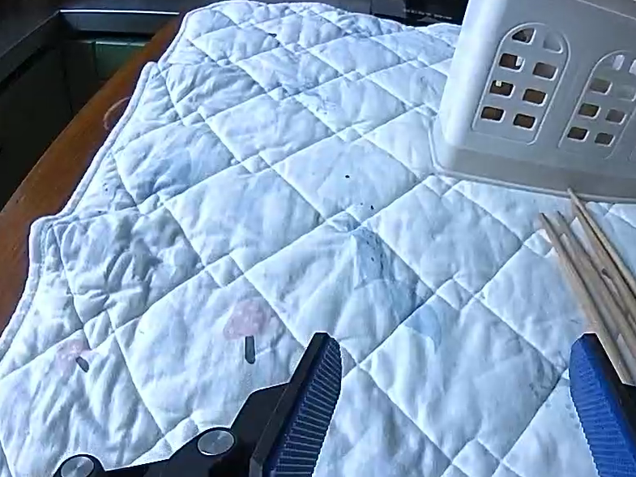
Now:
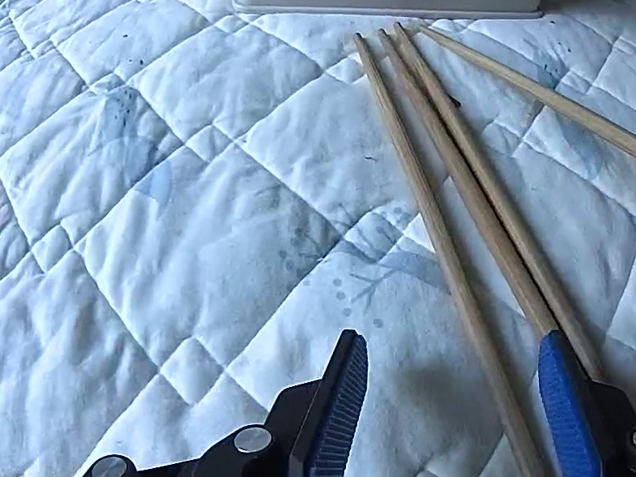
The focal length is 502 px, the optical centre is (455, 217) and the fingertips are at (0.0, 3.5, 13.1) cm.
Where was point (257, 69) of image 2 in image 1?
[477, 236]
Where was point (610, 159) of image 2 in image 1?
out of view
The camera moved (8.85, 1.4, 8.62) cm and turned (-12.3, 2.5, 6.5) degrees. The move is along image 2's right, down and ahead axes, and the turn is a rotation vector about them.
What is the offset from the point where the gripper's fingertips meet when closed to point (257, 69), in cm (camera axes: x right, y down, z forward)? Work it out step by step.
Same point in image 1: (477, 236)
Lens distortion: too large to triangulate
Depth by eye ~ 21.3 cm
Right of the camera ~ -9.2 cm
Down from the camera ~ -6.9 cm
Offset = (right, down, depth) - fingertips = (-9.2, -6.9, 21.3) - (0.0, 3.5, 13.1) = (-9.2, -10.4, 8.2) cm
Would closing now pinch that exact spot? no
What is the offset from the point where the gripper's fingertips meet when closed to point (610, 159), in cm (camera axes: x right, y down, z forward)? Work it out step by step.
Same point in image 1: out of view, so can't triangulate
Depth by eye ~ 22.3 cm
Right of the camera ~ 7.2 cm
Down from the camera ~ -2.7 cm
Offset = (right, down, depth) - fingertips = (7.2, -2.7, 22.3) - (0.0, 3.5, 13.1) = (7.2, -6.2, 9.2) cm
Would closing now pinch that exact spot? no
